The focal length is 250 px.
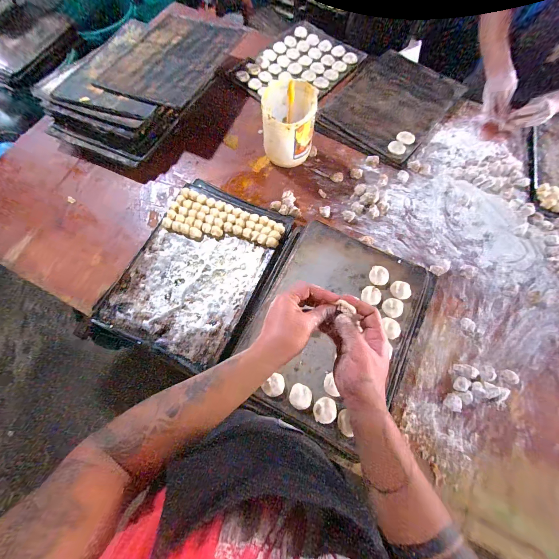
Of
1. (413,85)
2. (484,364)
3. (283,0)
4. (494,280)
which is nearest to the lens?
(484,364)

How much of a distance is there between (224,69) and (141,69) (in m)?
0.265

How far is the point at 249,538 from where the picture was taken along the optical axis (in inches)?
7.72

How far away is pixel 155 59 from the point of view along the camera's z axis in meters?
0.816

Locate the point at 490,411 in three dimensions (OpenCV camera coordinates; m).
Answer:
(0.465, 0.292, 0.541)

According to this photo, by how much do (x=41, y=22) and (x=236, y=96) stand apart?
133.9 cm

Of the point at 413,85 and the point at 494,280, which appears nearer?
the point at 494,280

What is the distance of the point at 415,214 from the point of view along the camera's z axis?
2.335ft

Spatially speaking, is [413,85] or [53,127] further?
[413,85]

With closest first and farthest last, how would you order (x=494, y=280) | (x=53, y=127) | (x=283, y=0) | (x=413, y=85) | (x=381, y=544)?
1. (x=381, y=544)
2. (x=494, y=280)
3. (x=53, y=127)
4. (x=413, y=85)
5. (x=283, y=0)

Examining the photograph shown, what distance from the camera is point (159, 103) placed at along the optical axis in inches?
27.72

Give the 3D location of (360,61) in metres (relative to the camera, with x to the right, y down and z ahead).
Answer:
(0.291, -0.779, 0.875)

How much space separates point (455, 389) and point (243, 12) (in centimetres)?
207.8

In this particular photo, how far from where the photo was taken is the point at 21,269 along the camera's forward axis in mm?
631

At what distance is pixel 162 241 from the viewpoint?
67.7 cm

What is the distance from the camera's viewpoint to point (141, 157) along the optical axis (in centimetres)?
73.8

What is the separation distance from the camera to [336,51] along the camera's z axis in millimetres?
888

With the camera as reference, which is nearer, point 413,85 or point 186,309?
point 186,309

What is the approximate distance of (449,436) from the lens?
52.7cm

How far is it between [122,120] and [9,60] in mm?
1000

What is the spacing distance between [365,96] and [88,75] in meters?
0.871

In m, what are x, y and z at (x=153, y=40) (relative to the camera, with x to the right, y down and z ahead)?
(-0.426, -0.811, 0.832)

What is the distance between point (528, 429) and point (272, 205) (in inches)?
31.89
